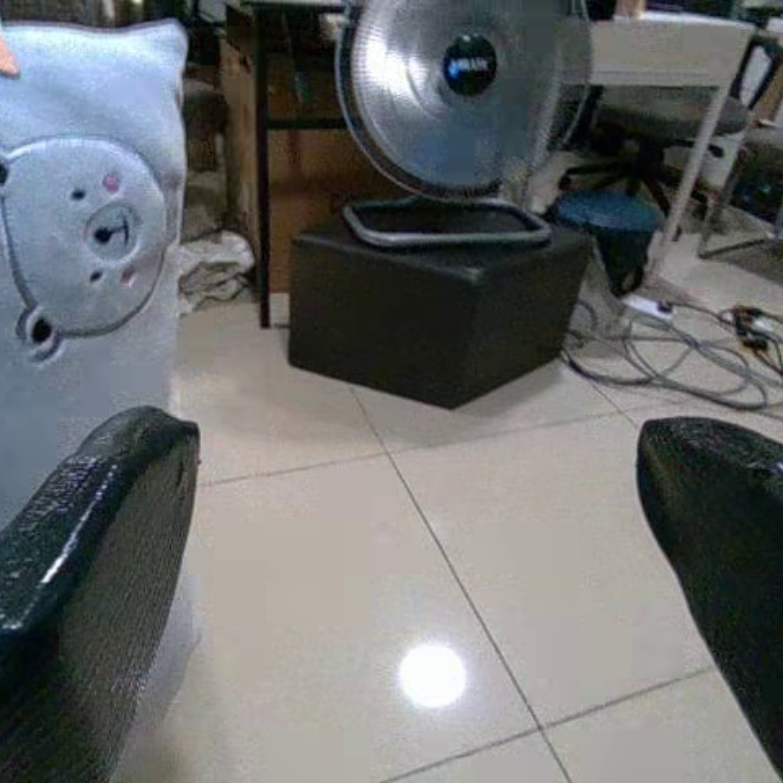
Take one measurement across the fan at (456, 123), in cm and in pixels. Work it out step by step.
True size ≈ 39.3 cm
Edges: (348, 123), (575, 123)
Size in the image = 575 − 348 = 227 px
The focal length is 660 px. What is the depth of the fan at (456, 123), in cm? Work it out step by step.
Distance from the camera = focal length × true size / size in the image = 660 × 39.3 / 227 = 114.3 cm
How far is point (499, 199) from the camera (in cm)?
129.3
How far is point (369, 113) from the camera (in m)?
1.090
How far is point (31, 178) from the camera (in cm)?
28.4
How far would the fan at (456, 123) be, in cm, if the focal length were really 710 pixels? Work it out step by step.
Distance from the camera = focal length × true size / size in the image = 710 × 39.3 / 227 = 122.9 cm
